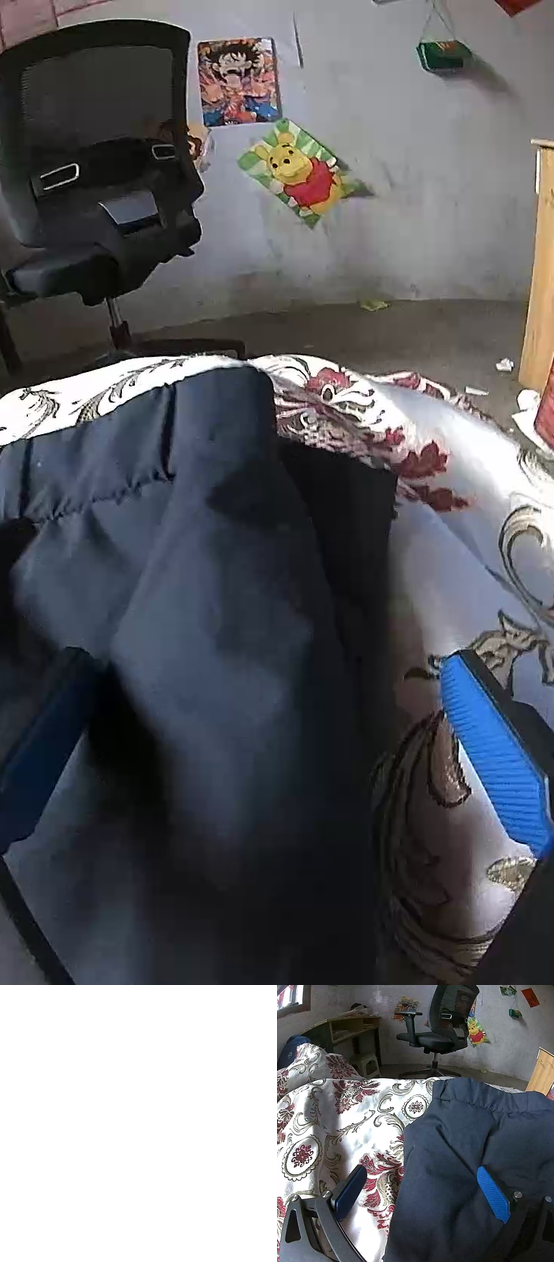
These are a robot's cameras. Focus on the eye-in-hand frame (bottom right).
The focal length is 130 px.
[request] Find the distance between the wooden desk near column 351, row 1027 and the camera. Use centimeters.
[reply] 70.0 cm.
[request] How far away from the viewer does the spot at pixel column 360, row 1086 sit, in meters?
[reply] 0.361 m.
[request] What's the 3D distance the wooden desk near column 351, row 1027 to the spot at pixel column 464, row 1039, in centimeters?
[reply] 85.3 cm.
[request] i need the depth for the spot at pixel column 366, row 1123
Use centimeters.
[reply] 27.4 cm.
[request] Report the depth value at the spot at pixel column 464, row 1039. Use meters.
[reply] 0.769 m.
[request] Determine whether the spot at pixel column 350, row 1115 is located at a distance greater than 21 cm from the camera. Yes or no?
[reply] Yes.
